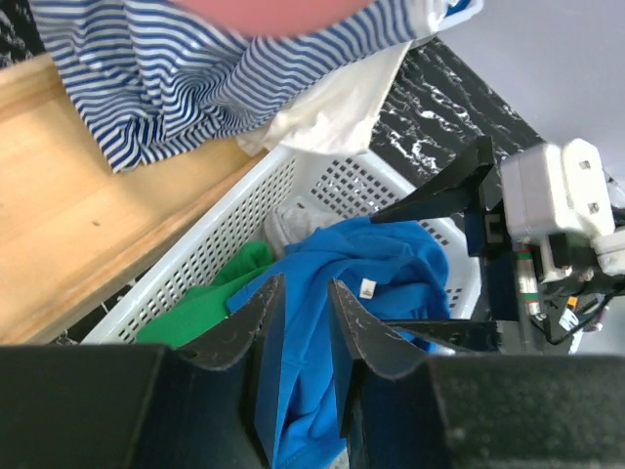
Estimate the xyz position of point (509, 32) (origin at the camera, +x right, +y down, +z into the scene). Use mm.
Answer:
(355, -373, 684)

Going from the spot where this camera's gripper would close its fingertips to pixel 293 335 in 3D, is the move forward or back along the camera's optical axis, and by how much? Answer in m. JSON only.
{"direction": "forward", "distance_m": 0.165}

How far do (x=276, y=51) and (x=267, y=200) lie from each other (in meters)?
0.166

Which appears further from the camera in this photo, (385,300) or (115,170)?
(115,170)

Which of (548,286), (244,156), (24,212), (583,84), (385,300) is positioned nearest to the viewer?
(548,286)

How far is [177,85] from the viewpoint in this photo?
354 mm

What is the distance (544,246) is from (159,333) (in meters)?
0.278

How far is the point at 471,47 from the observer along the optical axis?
0.717 meters

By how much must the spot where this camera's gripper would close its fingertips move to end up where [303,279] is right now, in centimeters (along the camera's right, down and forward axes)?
(-0.7, 1.5, 16.8)

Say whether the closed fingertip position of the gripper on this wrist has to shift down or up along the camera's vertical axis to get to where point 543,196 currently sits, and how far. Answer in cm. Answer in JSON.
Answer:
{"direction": "up", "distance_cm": 3.8}

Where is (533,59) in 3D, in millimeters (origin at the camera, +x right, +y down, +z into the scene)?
(402, -327, 689)

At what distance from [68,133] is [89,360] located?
1.575 ft

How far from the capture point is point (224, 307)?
0.337m

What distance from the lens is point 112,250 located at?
39.5cm

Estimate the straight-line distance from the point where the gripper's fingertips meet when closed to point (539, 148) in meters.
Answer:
0.122

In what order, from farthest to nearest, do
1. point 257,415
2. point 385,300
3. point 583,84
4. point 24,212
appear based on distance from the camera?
point 583,84, point 24,212, point 385,300, point 257,415

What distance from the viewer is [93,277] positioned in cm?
34.1

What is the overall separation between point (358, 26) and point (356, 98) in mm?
77

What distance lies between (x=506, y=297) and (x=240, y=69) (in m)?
0.268

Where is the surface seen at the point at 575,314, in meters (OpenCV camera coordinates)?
(0.400, 0.116, 0.575)

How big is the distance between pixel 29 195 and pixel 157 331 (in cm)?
21.9

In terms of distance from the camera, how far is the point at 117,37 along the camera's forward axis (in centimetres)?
34.1

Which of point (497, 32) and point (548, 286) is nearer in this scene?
point (548, 286)

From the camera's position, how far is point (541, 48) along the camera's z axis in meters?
0.671

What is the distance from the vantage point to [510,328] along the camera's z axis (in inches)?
8.30

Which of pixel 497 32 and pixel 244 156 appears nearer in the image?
pixel 244 156

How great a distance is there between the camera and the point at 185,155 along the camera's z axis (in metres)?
0.459
